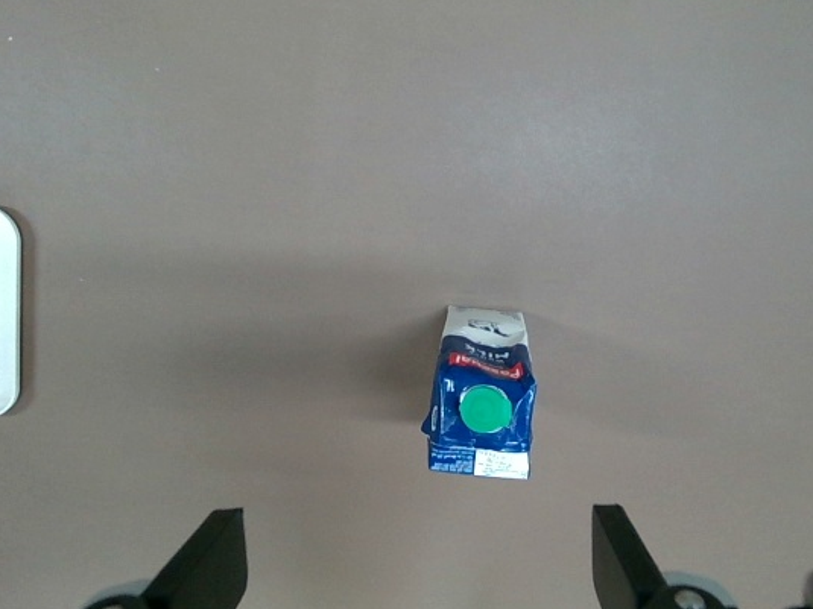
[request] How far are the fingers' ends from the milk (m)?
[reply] 0.234 m.
